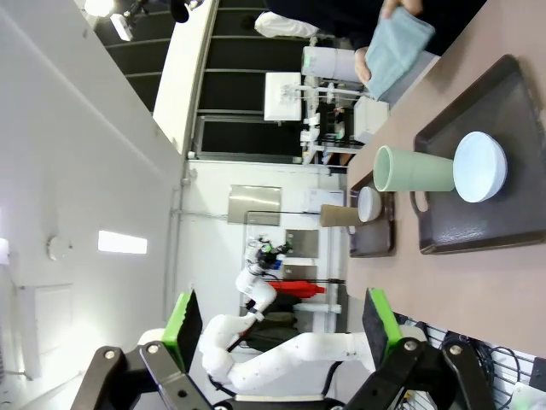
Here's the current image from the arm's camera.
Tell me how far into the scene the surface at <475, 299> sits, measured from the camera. 46.4 centimetres
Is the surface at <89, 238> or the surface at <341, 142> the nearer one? the surface at <89, 238>
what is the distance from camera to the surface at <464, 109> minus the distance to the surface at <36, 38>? -63.6 centimetres
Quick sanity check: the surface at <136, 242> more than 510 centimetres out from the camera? no
